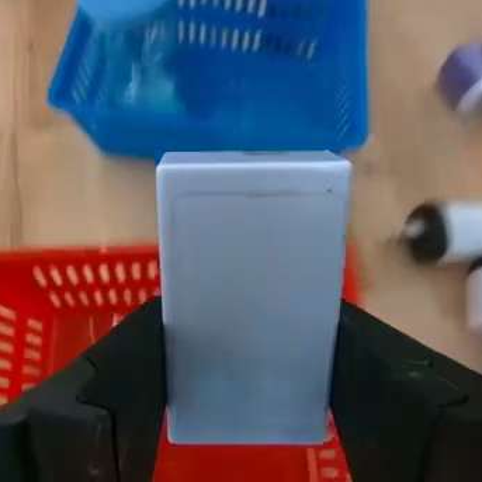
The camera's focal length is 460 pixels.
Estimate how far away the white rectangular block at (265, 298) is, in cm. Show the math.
Real span ≈ 3.3 cm
Edges: (163, 298), (340, 298)
Apparent span = 340 - 163 = 177 px
Depth = focal length · real span / apparent span = 460 · 3.3 / 177 = 8.6 cm
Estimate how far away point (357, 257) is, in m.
0.239
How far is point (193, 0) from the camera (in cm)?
26.3
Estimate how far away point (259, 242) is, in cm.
8.3
